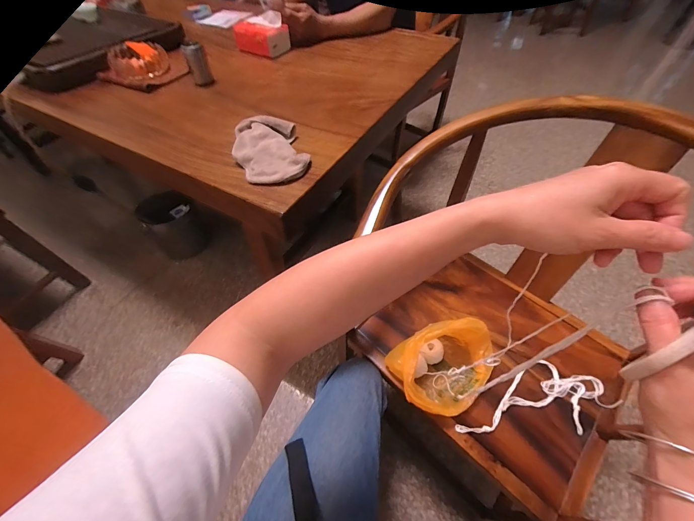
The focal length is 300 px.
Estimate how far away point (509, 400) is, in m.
0.586
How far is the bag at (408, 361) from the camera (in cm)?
59.2
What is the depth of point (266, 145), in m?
0.528
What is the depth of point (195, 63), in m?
0.701
